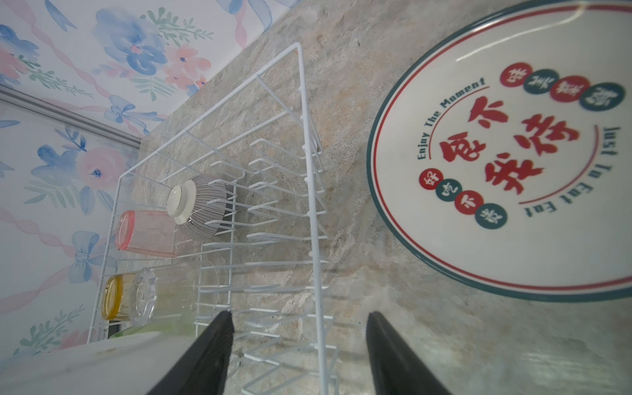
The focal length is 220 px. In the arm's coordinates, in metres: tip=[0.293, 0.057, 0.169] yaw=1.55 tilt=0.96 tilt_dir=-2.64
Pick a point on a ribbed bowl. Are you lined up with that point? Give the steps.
Ribbed bowl: at (202, 205)
Spot straight below the gripper: (391, 296)
Gap right in the image ≈ -0.249 m
Gap up in the image ≈ 0.117 m
Image right, in the arm's axes = (cos(yaw), sin(yaw)) = (cos(1.55), sin(1.55)) = (0.021, 1.000)
Image up, in the arm's axes = (-sin(yaw), cos(yaw)) = (-1.000, 0.021)
Move = gap right · image right + gap up · image up = -0.249 · (0.021, 1.000) + 0.117 · (-1.000, 0.021) = (-0.122, -0.247) m
New position = tip + move = (0.293, 0.057) + (-0.122, -0.247) = (0.171, -0.190) m
Distance to move = √((-0.122)² + (-0.247)²) = 0.275 m
Lined up (within 0.02 m)? 0.275 ≥ 0.02, so no
